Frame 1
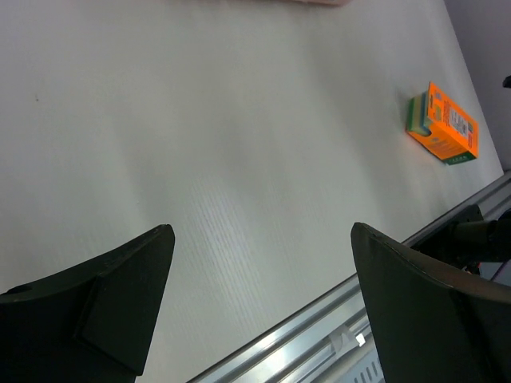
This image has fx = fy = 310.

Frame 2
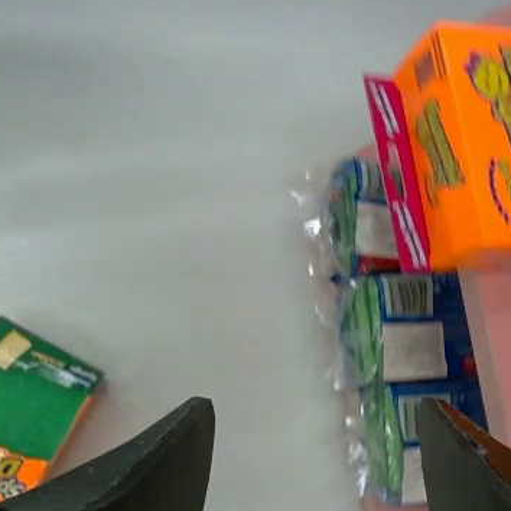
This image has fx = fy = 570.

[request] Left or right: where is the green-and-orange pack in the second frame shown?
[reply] left
